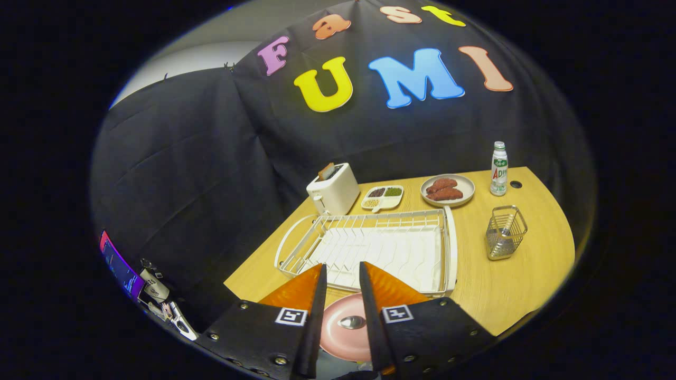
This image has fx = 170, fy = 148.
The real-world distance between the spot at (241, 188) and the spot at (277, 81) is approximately 75.3 cm.
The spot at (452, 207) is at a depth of 48.9 cm.
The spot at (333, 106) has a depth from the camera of 72.8 cm.
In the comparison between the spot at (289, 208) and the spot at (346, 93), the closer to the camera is the spot at (346, 93).
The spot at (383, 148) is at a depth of 77.8 cm.
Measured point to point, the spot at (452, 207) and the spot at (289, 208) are 103.4 cm apart.
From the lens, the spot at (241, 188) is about 90.0 cm away.
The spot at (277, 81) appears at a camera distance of 71.5 cm.
